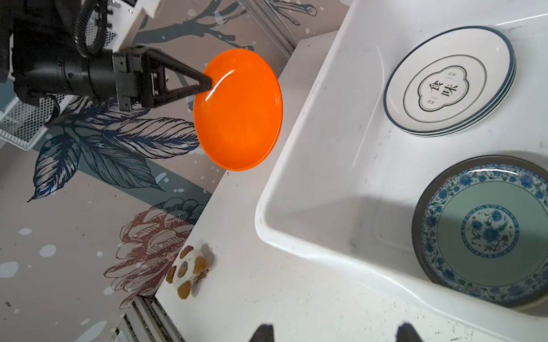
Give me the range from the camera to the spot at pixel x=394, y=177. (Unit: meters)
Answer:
The depth is 0.404 meters.
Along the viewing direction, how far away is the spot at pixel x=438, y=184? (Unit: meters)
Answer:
Maybe 0.325 meters.
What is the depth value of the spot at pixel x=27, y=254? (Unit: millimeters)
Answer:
The spot at pixel x=27, y=254 sits about 674 millimeters away.
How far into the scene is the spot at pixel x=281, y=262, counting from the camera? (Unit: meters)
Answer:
Looks like 0.491 meters.
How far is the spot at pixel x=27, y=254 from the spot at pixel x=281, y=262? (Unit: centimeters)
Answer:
About 50.1 centimeters apart.
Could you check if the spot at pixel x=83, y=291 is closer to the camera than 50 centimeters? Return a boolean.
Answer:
False
